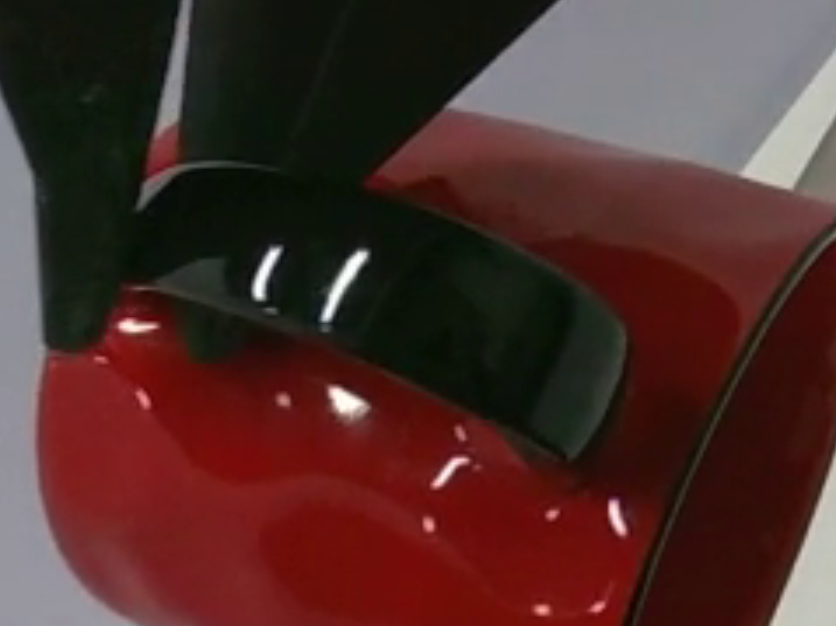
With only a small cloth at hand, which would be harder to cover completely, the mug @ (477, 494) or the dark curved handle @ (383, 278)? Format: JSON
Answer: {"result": "the mug"}
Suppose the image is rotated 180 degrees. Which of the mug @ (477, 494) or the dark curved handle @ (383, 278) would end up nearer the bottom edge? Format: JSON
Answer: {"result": "the dark curved handle"}
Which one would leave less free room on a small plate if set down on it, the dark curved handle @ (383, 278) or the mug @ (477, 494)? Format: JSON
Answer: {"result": "the mug"}
